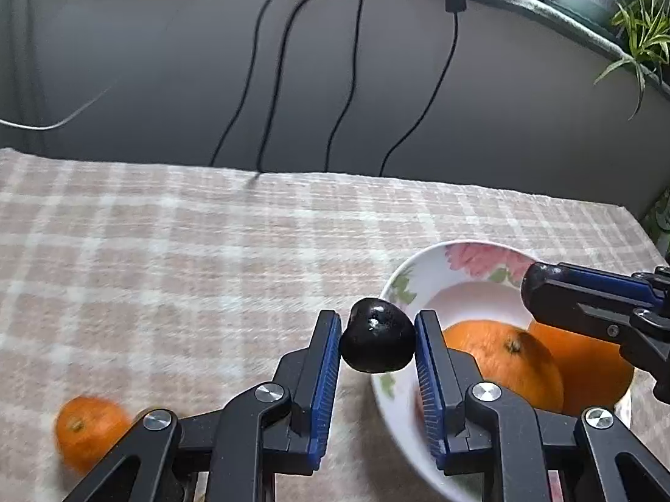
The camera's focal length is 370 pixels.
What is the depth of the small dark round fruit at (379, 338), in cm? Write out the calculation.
Physical span ~ 2.3 cm
Endpoints: (368, 372), (392, 304)
Apparent span = sqrt((392 - 368)**2 + (372 - 304)**2) = 72 px
Distance = focal length * physical span / apparent span = 370 * 2.3 / 72 = 11.8 cm
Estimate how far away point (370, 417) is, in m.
0.171
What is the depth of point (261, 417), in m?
0.069
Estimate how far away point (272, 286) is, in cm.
21.2
